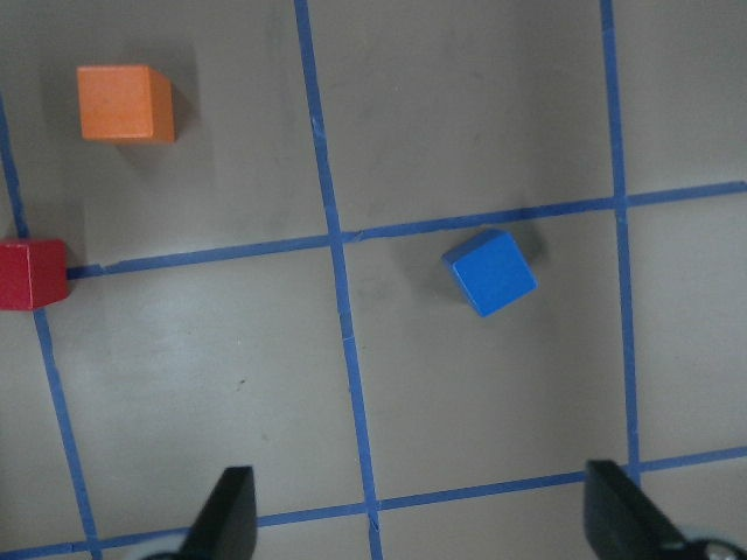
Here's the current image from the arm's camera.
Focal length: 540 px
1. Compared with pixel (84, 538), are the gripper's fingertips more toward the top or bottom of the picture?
Top.
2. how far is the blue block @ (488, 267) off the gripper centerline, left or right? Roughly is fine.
0.07 meters to the right.
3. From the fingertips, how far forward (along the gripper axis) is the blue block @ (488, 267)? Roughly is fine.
0.25 meters.
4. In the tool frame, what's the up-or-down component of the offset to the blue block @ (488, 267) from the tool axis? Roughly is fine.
0.04 meters up.
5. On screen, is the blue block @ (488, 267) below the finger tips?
No.
